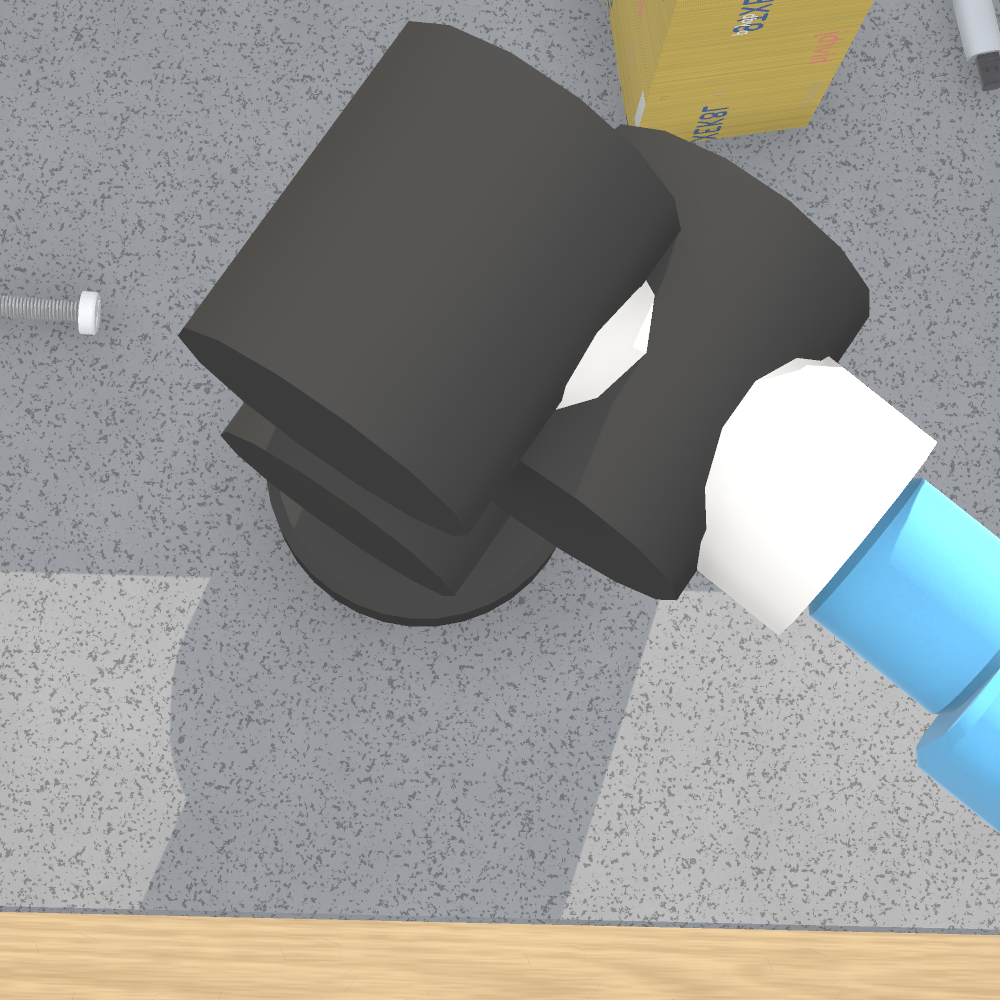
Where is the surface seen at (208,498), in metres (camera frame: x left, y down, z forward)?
(0.103, -0.001, 0.804)

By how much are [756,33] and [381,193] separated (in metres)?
0.265

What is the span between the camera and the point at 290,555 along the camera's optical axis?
31.58 inches

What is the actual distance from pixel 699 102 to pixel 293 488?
22.4 cm

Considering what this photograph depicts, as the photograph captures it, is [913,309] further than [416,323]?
Yes

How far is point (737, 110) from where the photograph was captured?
31.56 inches

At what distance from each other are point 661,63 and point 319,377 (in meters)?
0.292

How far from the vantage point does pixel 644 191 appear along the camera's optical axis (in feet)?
1.681

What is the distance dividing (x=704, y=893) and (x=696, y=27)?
29.5 centimetres

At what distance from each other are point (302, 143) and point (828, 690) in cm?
27.3

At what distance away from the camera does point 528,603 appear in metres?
0.803

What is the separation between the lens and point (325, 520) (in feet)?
2.245

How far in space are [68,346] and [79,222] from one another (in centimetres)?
4.6

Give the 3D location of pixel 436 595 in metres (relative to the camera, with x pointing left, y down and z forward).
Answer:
(0.021, 0.032, 0.767)

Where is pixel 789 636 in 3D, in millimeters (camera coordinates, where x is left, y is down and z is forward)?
(-103, 48, 804)

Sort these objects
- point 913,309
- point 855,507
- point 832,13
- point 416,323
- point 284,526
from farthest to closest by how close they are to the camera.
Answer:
point 913,309, point 284,526, point 832,13, point 855,507, point 416,323

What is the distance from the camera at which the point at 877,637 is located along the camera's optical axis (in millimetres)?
553

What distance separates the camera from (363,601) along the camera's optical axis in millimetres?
768

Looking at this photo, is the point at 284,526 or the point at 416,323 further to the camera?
the point at 284,526

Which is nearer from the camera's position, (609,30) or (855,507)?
(855,507)

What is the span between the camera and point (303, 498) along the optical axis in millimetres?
669

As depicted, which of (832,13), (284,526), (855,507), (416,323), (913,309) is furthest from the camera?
(913,309)

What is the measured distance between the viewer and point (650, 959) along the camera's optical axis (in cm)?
156.8
